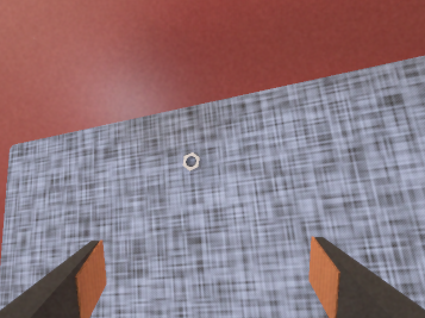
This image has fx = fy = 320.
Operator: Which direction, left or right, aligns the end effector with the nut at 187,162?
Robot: Left.
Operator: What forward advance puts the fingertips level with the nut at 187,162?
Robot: Approx. 260 mm.
